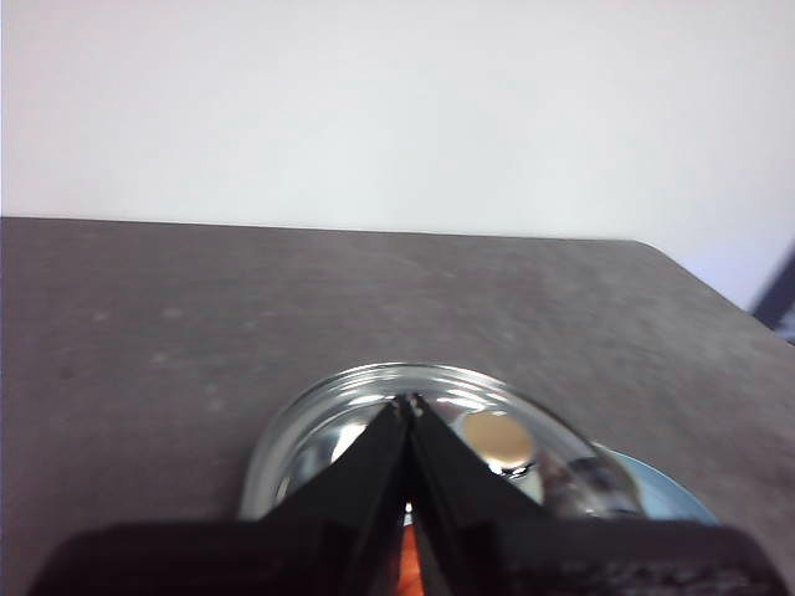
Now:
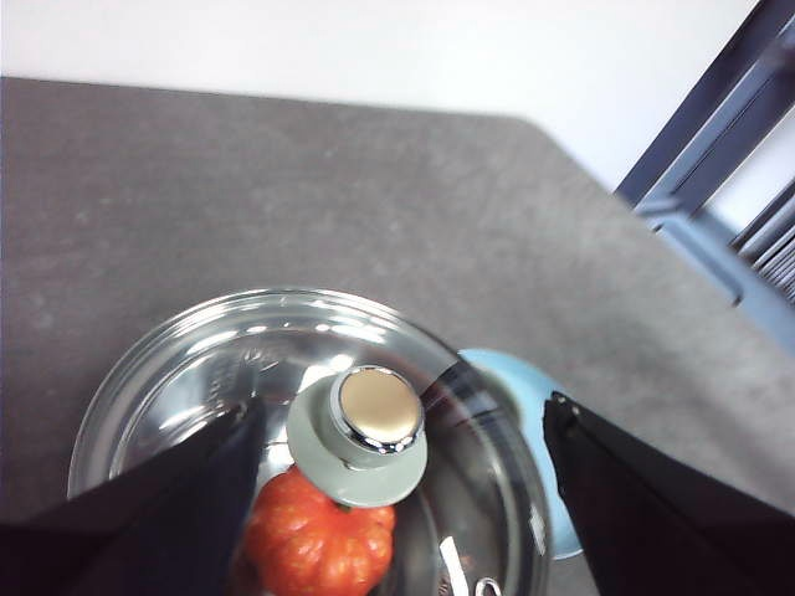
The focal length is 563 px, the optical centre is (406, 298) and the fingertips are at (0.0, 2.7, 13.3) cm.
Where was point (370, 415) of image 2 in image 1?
[491, 448]
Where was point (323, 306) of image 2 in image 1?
[446, 380]
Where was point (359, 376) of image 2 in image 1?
[478, 415]
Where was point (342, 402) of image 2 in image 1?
[466, 436]
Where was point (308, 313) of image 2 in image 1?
[434, 386]
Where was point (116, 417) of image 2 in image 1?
[283, 446]
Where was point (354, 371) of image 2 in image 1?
[474, 412]
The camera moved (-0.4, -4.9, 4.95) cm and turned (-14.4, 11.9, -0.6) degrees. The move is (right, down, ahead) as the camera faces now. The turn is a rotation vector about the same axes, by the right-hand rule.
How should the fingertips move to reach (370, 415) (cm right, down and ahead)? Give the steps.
In image 1: (491, 448)
Lens distortion: small
Without the rotation = (491, 448) rotated by (14.4, -11.9, 0.6) degrees = (371, 302)
Parallax in y = 302 - 415 = -113 px
Pixels from centre = 302 - 298 = 4 px
Depth = (focal length × move down - pixels from centre × move ahead) / parallax = (563 × (-4.9) - 4 × 4.95) / (-113) = (-2758.7 - 19.8) / (-113) = -2778.5 / (-113) = 24.6 cm
Right of the camera = (x - centre x) × depth / focal length = (370 - 406) × 24.6 / 563 = -1.6 cm
Down from the camera = (y - centre y) × depth / focal length = (415 - 298) × 24.6 / 563 = 5.1 cm
Offset = (right, down, depth) - fingertips = (-1.6, 5.1, 24.6) - (0.0, 2.7, 13.3) = (-1.6, 2.4, 11.3) cm
Is that point where the fingertips would close? no
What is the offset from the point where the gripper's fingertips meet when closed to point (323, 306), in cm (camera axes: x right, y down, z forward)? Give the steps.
In image 1: (446, 380)
Lens distortion: small
Without the rotation = (446, 380) rotated by (14.4, -11.9, 0.6) degrees = (328, 237)
Parallax in y = 237 - 306 = -69 px
Pixels from centre = 237 - 298 = -61 px
Depth = (focal length × move down - pixels from centre × move ahead) / parallax = (563 × (-4.9) - (-61) × 4.95) / (-69) = (-2758.7 - (-301.95)) / (-69) = -2456.75 / (-69) = 35.6 cm
Right of the camera = (x - centre x) × depth / focal length = (323 - 406) × 35.6 / 563 = -5.2 cm
Down from the camera = (y - centre y) × depth / focal length = (306 - 298) × 35.6 / 563 = 0.5 cm
Offset = (right, down, depth) - fingertips = (-5.2, 0.5, 35.6) - (0.0, 2.7, 13.3) = (-5.2, -2.2, 22.3) cm
Is that point where the fingertips would close? no
